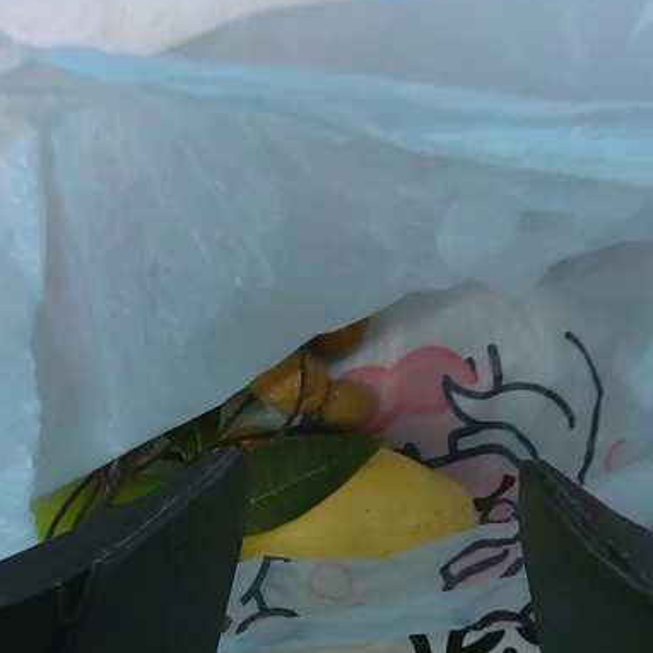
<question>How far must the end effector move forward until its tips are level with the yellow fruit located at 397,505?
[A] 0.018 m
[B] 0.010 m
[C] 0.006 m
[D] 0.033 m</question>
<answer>[D] 0.033 m</answer>
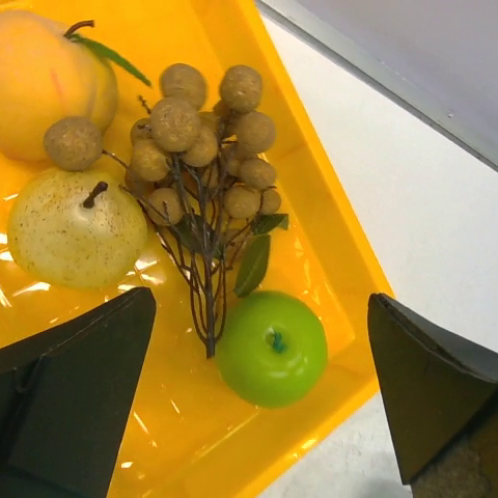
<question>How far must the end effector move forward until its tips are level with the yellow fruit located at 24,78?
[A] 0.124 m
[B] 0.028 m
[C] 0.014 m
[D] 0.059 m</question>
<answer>[A] 0.124 m</answer>
